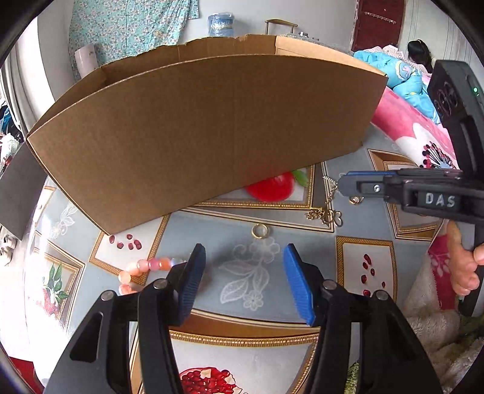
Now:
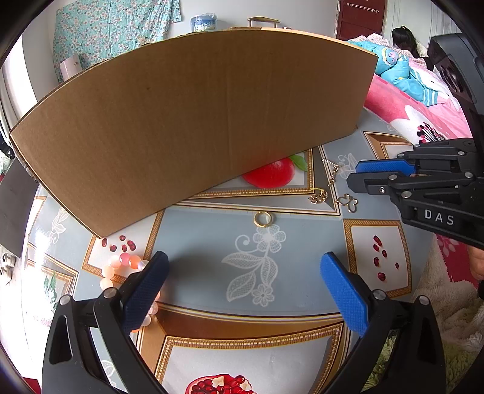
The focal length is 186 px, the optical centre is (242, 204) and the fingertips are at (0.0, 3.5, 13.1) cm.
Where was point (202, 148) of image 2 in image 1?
[210, 162]
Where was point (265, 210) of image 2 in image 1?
[263, 223]
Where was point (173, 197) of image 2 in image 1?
[179, 203]
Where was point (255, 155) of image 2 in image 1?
[258, 170]
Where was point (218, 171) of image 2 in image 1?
[222, 183]
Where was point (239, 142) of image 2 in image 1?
[244, 158]
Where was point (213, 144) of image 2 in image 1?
[220, 159]
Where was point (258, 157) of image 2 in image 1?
[261, 171]
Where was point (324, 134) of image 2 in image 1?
[328, 150]
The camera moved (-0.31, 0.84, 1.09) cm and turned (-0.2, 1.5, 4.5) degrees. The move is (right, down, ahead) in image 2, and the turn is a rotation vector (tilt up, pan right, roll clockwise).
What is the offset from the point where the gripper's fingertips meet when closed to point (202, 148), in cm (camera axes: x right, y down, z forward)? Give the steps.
In image 1: (210, 162)
Lens distortion: too large to triangulate
Depth by eye ≈ 11.1 cm
Right of the camera ≈ -2.5 cm
Down from the camera ≈ -3.5 cm
From the fingertips = (right, down, depth) - fingertips = (-2.5, -3.5, 11.1) - (0.0, 3.5, 13.1) = (-2.5, -7.0, -2.0) cm
Would closing now pinch that exact spot? no
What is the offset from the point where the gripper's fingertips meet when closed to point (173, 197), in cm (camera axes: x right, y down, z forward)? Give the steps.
In image 1: (179, 203)
Lens distortion: small
Without the rotation = (179, 203) rotated by (0.2, -1.5, -4.5) degrees = (174, 208)
Shift in y = 208 - 197 = 11 px
Pixels from centre = 208 - 204 = 4 px
Depth = (focal length × move down - pixels from centre × move ahead) / shift = (186 × 0.84 - 4 × 1.09) / 11 = (156.24 - 4.36) / 11 = 151.88 / 11 = 13.8 cm
Right of the camera ≈ -5.4 cm
Down from the camera ≈ -0.5 cm
From the fingertips = (right, down, depth) - fingertips = (-5.4, -0.5, 13.8) - (0.0, 3.5, 13.1) = (-5.4, -4.0, 0.7) cm
Would closing now pinch that exact spot? no
